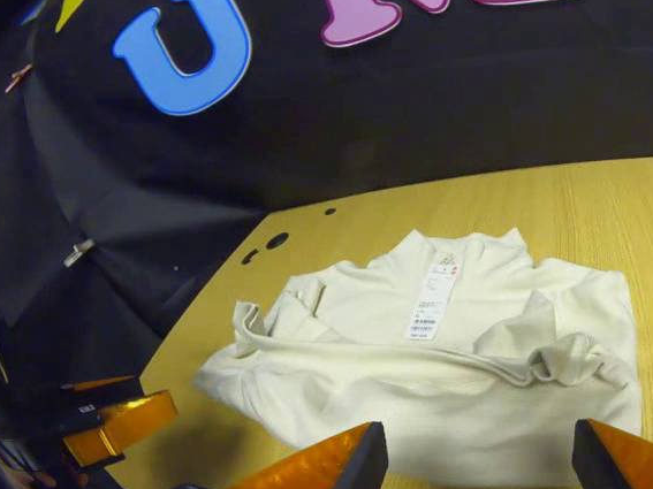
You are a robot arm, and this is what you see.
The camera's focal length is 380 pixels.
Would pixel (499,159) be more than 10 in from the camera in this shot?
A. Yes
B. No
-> A.
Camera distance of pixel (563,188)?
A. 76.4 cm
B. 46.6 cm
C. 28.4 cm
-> B.
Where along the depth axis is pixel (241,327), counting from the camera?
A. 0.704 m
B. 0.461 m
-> B.
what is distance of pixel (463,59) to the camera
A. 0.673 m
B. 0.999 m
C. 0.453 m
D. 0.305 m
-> C.
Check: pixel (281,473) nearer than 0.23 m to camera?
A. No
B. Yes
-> B.
